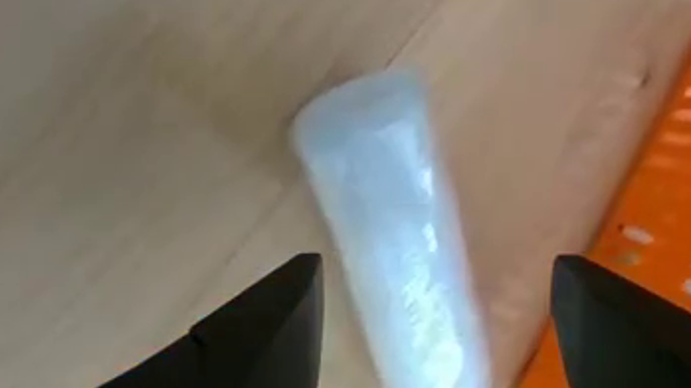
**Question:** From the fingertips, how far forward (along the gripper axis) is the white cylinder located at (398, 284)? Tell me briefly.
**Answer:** Approximately 5 centimeters.

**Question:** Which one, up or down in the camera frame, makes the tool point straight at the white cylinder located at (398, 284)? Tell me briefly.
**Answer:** Move down in the image.

